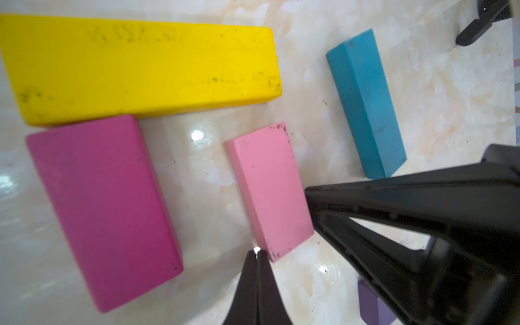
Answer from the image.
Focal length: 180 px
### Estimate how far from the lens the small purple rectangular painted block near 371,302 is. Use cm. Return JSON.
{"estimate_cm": 12.9}

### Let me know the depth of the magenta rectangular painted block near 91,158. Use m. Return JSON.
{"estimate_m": 0.058}

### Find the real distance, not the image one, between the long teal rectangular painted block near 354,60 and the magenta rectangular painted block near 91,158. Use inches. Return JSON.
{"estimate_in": 5.2}

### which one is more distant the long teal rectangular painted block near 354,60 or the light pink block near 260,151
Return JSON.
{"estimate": "long teal rectangular painted block"}

